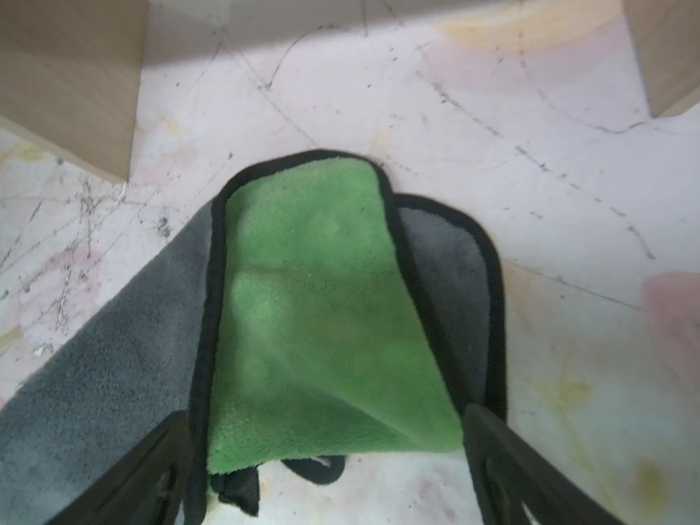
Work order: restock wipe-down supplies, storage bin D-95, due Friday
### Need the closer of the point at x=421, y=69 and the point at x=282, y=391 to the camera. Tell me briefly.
The point at x=282, y=391, by the look of it.

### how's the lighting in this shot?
Dim and a bit hazy

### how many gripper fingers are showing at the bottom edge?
There are two gripper fingers showing.

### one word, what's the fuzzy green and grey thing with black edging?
Cloth

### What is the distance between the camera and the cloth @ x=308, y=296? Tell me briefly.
Maybe 14.9 cm.

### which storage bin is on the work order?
Bin D-95

